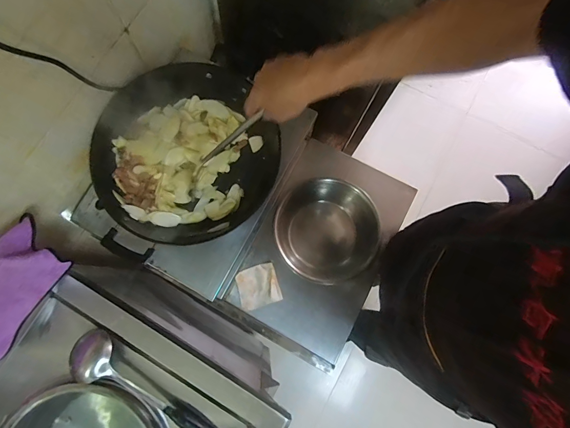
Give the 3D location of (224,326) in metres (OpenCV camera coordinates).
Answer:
(-0.217, 0.398, 1.174)

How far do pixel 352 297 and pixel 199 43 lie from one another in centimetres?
77.4

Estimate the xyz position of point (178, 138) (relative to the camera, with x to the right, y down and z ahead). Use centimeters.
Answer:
(-23.9, -16.9, 73.3)

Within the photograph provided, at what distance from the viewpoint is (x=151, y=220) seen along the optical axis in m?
0.706

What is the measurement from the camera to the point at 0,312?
1.773 ft

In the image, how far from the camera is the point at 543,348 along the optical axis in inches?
10.72

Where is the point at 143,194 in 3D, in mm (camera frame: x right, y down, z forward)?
(-308, -42, 704)

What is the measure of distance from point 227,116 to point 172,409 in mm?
611

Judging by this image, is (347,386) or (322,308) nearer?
(322,308)

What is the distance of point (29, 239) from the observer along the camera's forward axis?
55.3 cm

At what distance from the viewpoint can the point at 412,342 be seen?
0.537m

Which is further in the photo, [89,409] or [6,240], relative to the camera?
[89,409]

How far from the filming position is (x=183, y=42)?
834 mm

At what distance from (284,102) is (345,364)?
1388mm

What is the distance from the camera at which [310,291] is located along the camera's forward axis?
35.22 inches

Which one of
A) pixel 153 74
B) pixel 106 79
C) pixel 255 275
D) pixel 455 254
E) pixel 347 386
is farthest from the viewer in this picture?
pixel 347 386

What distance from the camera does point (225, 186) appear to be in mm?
775

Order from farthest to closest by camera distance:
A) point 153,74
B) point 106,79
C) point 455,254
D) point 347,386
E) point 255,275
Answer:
point 347,386 > point 255,275 > point 153,74 > point 106,79 > point 455,254

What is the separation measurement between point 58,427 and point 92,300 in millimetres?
237

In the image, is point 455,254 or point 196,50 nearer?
point 455,254

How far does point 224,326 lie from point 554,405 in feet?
3.378

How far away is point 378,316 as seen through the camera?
1140 mm

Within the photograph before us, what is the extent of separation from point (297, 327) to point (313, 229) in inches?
10.83
